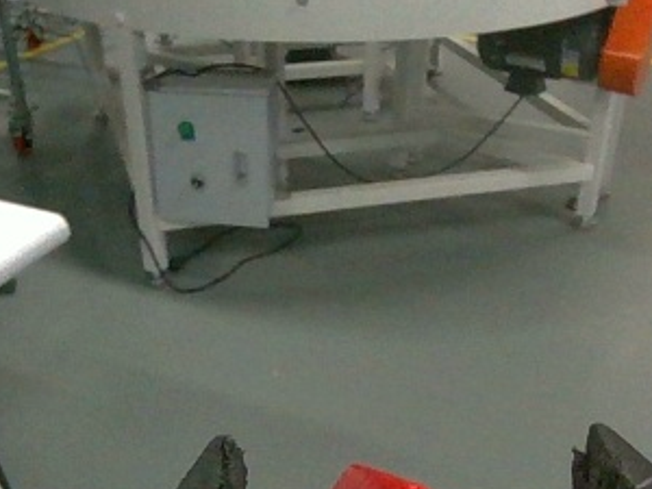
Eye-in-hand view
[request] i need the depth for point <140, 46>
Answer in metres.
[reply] 1.78
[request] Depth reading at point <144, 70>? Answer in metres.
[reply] 1.86
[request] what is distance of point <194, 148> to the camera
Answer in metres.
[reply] 1.87
